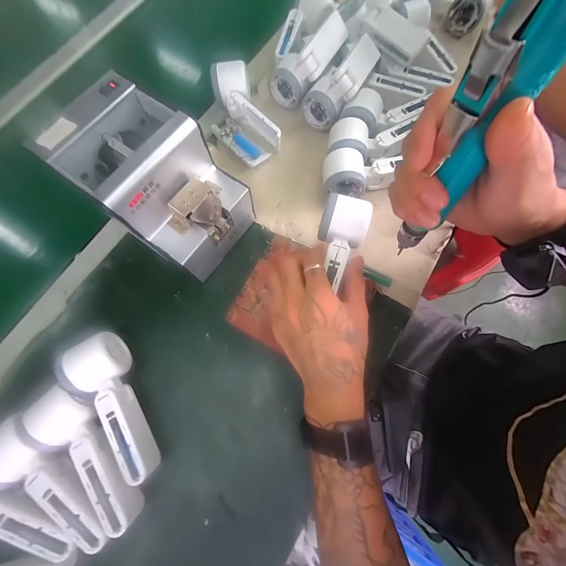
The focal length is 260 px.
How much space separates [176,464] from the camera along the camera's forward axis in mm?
302

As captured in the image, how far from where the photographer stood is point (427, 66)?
395 millimetres

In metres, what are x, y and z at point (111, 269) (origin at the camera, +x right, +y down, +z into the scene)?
(-0.244, -0.019, 0.367)

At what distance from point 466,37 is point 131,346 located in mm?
739

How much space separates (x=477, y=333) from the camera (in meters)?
0.441

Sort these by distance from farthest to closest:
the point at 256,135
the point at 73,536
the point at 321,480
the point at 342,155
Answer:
1. the point at 256,135
2. the point at 342,155
3. the point at 73,536
4. the point at 321,480

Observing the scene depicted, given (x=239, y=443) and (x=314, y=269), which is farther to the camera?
(x=239, y=443)

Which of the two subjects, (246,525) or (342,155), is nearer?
(246,525)

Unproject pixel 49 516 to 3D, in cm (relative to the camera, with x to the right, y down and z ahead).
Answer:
(-23.2, 23.2, 25.5)

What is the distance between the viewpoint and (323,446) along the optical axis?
226 mm

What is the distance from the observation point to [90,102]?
0.263 metres

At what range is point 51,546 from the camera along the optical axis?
0.811 ft

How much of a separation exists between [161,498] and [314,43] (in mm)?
625

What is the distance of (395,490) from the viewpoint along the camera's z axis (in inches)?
15.38

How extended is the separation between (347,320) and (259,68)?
47.5cm

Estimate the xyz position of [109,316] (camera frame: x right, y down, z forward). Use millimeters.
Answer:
(-234, 45, 346)

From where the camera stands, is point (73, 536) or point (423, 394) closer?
point (73, 536)

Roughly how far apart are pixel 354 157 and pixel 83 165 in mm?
327

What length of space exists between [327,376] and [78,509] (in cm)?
28.2

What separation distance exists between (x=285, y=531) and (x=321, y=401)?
0.160m

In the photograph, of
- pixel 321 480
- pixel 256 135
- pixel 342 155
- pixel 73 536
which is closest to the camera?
pixel 321 480

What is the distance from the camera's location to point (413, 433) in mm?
394

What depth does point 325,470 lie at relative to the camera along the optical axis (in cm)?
22.3
